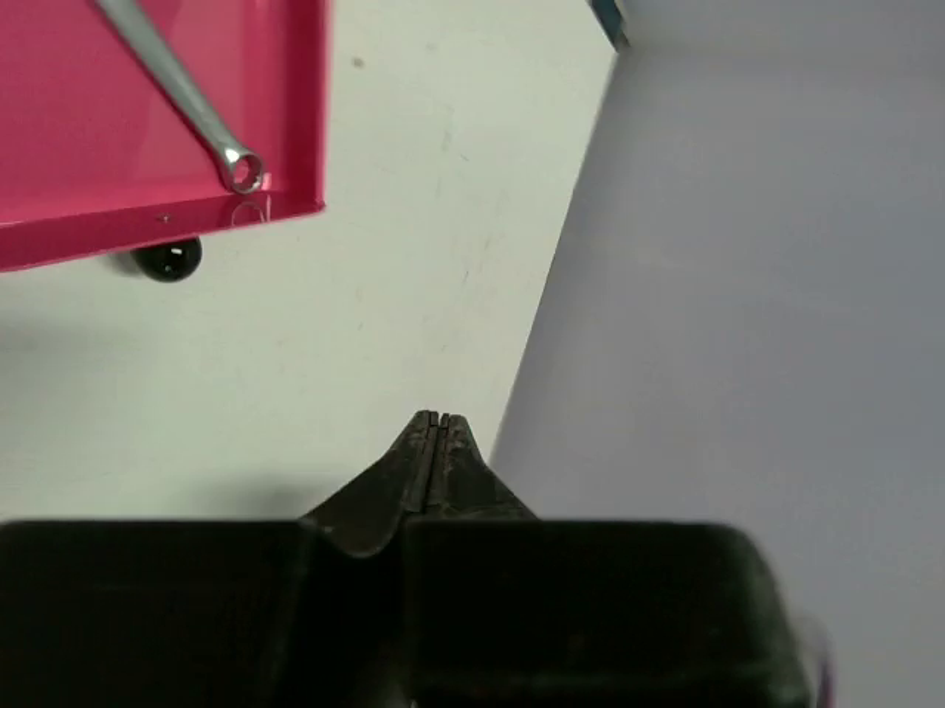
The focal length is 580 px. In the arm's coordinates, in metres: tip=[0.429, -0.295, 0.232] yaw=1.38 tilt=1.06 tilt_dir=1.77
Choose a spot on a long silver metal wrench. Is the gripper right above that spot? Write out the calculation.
Long silver metal wrench: at (241, 165)
Spot straight below the gripper: (21, 263)
Error right in the image ≈ 0.109 m
Error up in the image ≈ 0.021 m
Image right, in the arm's axes = (cos(yaw), sin(yaw)) = (cos(1.38), sin(1.38)) = (0.190, 0.982)
Image up, in the arm's axes = (-sin(yaw), cos(yaw)) = (-0.982, 0.190)
Move = error right * image right + error up * image up = 0.109 * (0.190, 0.982) + 0.021 * (-0.982, 0.190) = (0.000, 0.111) m
Target = tip + move = (0.429, -0.295) + (0.000, 0.111) = (0.429, -0.184) m
Length of the move = sqrt(0.000^2 + 0.111^2) = 0.111 m
Lined up (within 0.02 m)? 0.111 >= 0.02, so no
